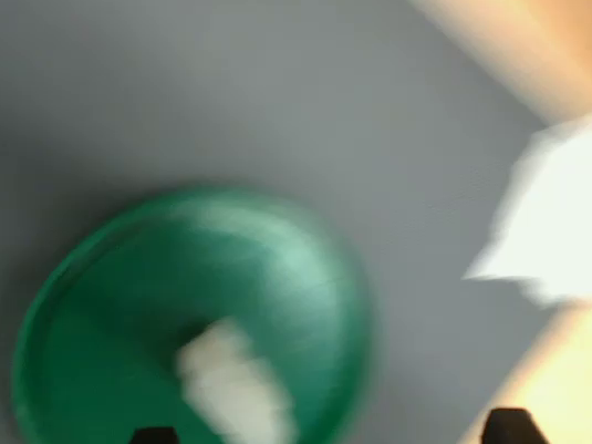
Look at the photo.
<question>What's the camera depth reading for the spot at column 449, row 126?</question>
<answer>About 7.2 inches.</answer>
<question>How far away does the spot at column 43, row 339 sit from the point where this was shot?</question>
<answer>About 6.7 inches.</answer>
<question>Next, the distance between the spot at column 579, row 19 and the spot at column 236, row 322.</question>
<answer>About 4.9 inches.</answer>
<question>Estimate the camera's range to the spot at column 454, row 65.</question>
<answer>About 7.0 inches.</answer>
